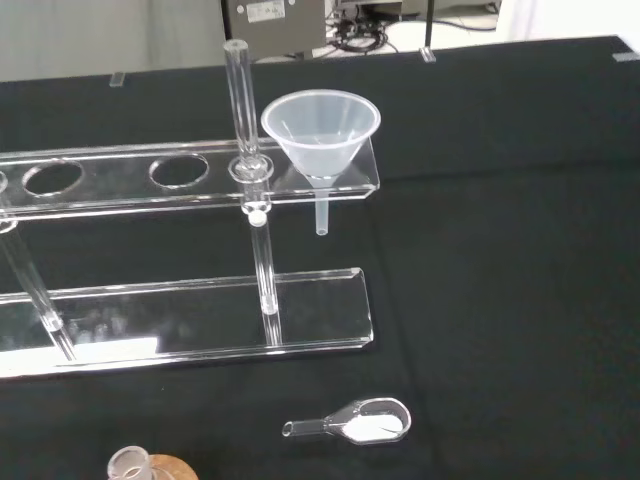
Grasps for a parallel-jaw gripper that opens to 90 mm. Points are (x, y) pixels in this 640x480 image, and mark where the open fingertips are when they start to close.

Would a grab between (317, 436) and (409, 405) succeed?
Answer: Yes

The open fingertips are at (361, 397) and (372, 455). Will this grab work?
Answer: Yes

